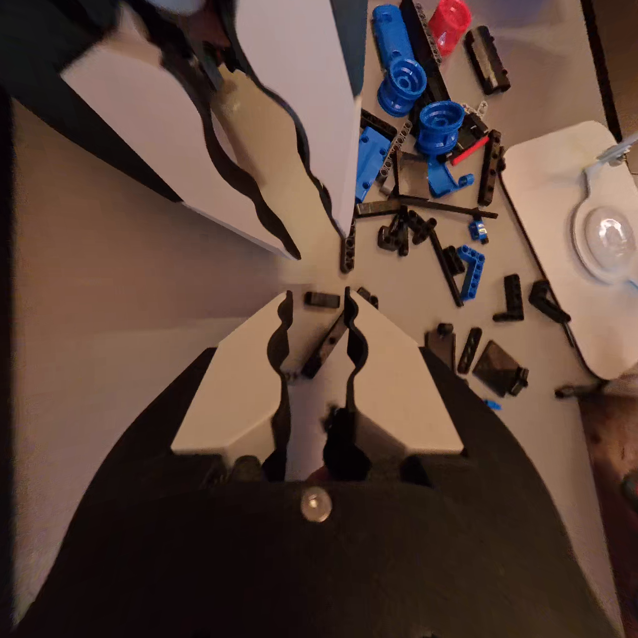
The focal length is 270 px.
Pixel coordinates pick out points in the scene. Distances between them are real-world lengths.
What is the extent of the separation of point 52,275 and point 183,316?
0.07 metres

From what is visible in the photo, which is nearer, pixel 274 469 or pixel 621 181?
pixel 274 469

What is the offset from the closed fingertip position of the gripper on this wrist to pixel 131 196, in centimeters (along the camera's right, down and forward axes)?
(-11.1, -5.7, 0.5)

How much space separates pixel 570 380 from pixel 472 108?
9.82 inches

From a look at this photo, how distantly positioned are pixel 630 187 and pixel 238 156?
386 mm

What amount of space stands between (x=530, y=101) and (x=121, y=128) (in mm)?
352

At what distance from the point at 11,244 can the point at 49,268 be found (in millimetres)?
20

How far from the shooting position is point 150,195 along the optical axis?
0.16 m

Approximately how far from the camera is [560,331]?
234 mm

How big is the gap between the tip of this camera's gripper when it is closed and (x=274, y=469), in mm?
109

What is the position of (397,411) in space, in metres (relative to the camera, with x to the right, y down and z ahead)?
(0.021, 0.025, 0.071)

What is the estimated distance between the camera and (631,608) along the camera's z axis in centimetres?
20.6

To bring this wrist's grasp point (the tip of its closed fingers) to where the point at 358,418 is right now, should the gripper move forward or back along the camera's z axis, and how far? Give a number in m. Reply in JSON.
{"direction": "back", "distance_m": 0.081}

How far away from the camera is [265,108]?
0.612 feet

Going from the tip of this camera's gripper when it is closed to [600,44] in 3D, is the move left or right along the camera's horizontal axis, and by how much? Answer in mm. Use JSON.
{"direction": "right", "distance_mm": 314}

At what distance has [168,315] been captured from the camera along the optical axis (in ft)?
0.51

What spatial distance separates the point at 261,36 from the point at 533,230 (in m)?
0.26

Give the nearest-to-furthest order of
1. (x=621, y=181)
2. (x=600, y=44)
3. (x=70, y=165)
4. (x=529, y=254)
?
(x=70, y=165)
(x=529, y=254)
(x=621, y=181)
(x=600, y=44)

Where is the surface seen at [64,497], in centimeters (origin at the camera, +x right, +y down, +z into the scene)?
(-12.7, 8.9, 13.3)

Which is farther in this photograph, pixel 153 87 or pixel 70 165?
pixel 70 165

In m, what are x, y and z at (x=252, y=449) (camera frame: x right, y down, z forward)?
(-0.017, 0.033, 0.067)

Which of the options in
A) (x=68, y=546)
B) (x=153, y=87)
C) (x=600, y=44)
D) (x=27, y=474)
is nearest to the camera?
(x=68, y=546)

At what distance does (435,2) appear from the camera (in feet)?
0.79

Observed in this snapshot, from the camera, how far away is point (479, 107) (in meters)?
0.23

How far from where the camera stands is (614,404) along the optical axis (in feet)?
0.67

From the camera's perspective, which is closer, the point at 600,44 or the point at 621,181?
the point at 621,181

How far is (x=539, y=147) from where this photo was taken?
9.79 inches
